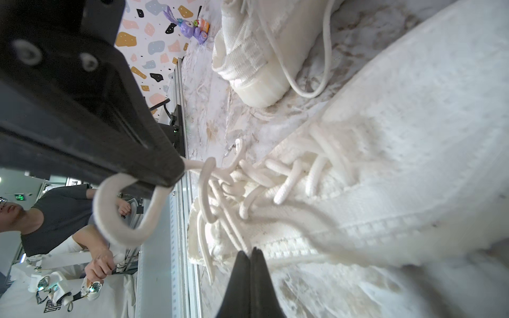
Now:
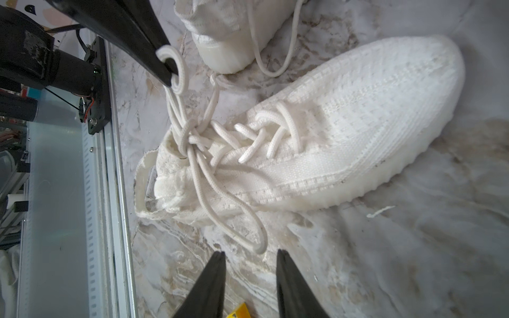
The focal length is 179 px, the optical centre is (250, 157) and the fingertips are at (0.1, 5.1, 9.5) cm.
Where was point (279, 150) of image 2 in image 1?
[321, 184]
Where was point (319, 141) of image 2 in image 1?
[378, 165]
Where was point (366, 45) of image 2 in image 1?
[429, 20]
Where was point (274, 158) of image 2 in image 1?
[316, 195]
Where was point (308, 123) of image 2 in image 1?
[359, 142]
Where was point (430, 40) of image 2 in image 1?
out of view
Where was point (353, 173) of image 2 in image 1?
[453, 212]
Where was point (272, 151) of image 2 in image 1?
[311, 187]
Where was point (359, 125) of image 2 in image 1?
[445, 133]
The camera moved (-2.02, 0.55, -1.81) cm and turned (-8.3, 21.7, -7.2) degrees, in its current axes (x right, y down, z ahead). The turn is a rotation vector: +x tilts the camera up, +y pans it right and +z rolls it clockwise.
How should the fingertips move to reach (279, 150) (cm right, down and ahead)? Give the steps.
In image 1: (321, 184)
Lens distortion: small
Without the rotation = (321, 184) rotated by (8.3, -21.7, 7.2) degrees = (247, 161)
Parallax in x = 247 - 279 = -32 px
Pixels from centre = 247 - 250 = -3 px
Depth = (focal length × move right - pixels from centre × move ahead) / parallax = (179 × (-2.02) - (-3) × (-1.81)) / (-32) = (-361.58 - 5.43) / (-32) = -367.01 / (-32) = 11.5 cm
Right of the camera = (x - centre x) × depth / focal length = (279 - 250) × 11.5 / 179 = 1.9 cm
Down from the camera = (y - centre y) × depth / focal length = (150 - 157) × 11.5 / 179 = -0.4 cm
Offset = (right, down, depth) - fingertips = (1.9, -0.4, 11.5) - (0.1, 5.1, 9.5) = (1.8, -5.5, 2.0) cm
Would closing now pinch that exact spot? no
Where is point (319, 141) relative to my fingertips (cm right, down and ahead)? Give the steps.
In image 1: (378, 165)
Lens distortion: small
Without the rotation = (378, 165) rotated by (8.3, -21.7, 7.2) degrees = (294, 149)
Parallax in x = 294 - 319 = -25 px
Pixels from centre = 294 - 250 = 44 px
Depth = (focal length × move right - pixels from centre × move ahead) / parallax = (179 × (-2.02) - 44 × (-1.81)) / (-25) = (-361.58 - (-79.64)) / (-25) = -281.94 / (-25) = 11.3 cm
Right of the camera = (x - centre x) × depth / focal length = (319 - 250) × 11.3 / 179 = 4.4 cm
Down from the camera = (y - centre y) × depth / focal length = (141 - 157) × 11.3 / 179 = -1.0 cm
Offset = (right, down, depth) - fingertips = (4.4, -1.0, 11.3) - (0.1, 5.1, 9.5) = (4.3, -6.1, 1.8) cm
Would closing now pinch that exact spot? no
